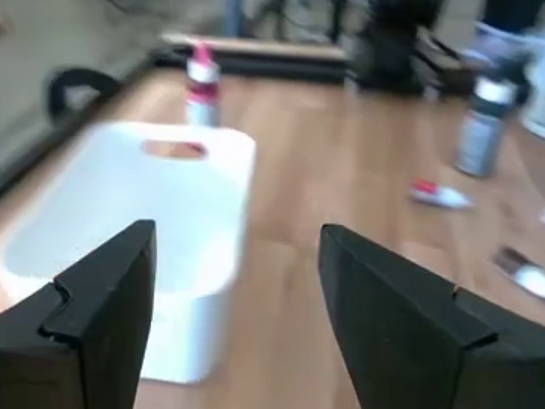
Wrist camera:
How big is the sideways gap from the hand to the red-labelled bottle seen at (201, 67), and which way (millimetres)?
13 millimetres left.
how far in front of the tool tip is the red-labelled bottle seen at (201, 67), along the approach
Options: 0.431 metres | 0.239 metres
0.431 metres
